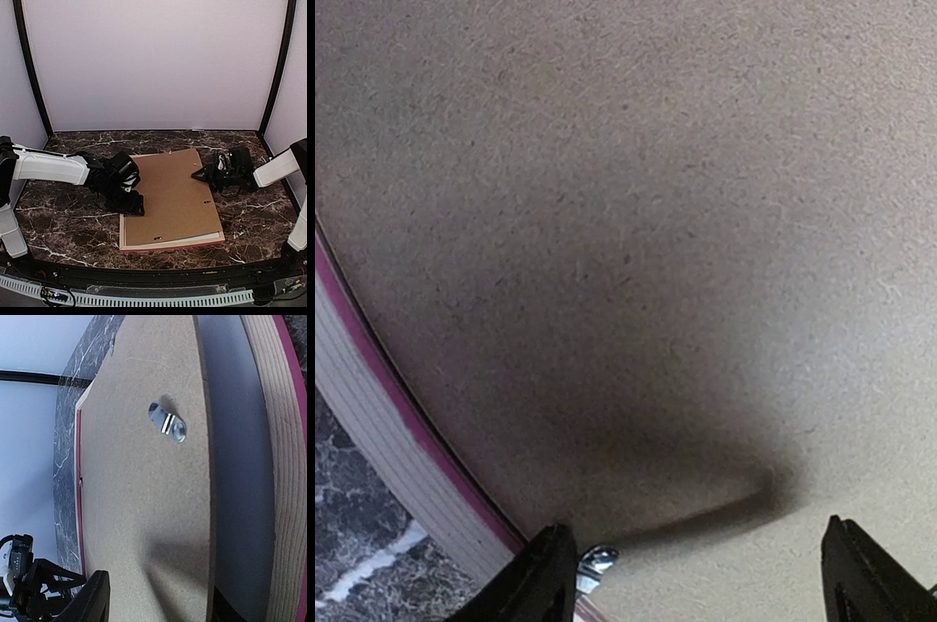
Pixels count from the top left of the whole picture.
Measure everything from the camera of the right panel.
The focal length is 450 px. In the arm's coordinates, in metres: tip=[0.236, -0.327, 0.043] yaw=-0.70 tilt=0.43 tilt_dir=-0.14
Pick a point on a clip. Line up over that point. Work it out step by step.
Clip: pixel (598, 561)
Where the gripper would land: (684, 522)
Offset right in the image ~ -0.022 m
Offset up in the image ~ -0.009 m
Image right, in the arm's axes = (cos(yaw), sin(yaw)) = (cos(-0.70), sin(-0.70)) = (0.765, -0.644)
Image up, in the arm's axes = (-sin(yaw), cos(yaw)) = (0.644, 0.765)
Move = offset right * image right + offset up * image up = -0.022 * (0.765, -0.644) + (-0.009) * (0.644, 0.765) = (-0.023, 0.007) m
Target = tip + move = (0.236, -0.327) + (-0.023, 0.007) = (0.213, -0.320) m
Length of the move = sqrt((-0.023)**2 + 0.007**2) = 0.024 m
Lined up to begin with (within 0.02 m)? 0.024 >= 0.02, so no
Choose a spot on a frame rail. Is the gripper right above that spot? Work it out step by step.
Frame rail: pixel (362, 389)
Where the gripper would land: (684, 522)
Offset right in the image ~ -0.070 m
Offset up in the image ~ 0.041 m
Image right, in the arm's axes = (cos(yaw), sin(yaw)) = (cos(-0.70), sin(-0.70)) = (0.765, -0.644)
Image up, in the arm's axes = (-sin(yaw), cos(yaw)) = (0.644, 0.765)
Move = offset right * image right + offset up * image up = -0.070 * (0.765, -0.644) + 0.041 * (0.644, 0.765) = (-0.027, 0.076) m
Target = tip + move = (0.236, -0.327) + (-0.027, 0.076) = (0.209, -0.251) m
Length of the move = sqrt((-0.027)**2 + 0.076**2) = 0.081 m
Lined up (within 0.02 m)? 0.081 >= 0.02, so no
